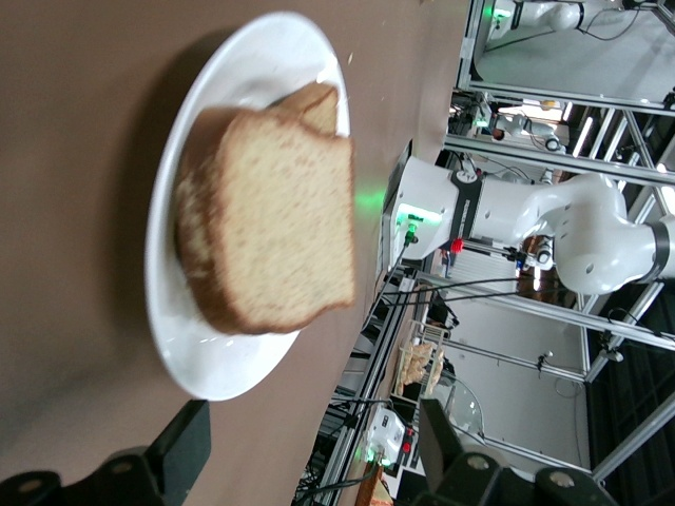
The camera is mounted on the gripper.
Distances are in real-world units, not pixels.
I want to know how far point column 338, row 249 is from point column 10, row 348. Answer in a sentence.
I get 162 mm.
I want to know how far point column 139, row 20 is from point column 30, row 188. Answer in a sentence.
I get 79 mm.
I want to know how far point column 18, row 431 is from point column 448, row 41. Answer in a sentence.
I get 1049 mm.
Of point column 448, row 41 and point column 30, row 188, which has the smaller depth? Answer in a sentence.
Point column 30, row 188 is closest.
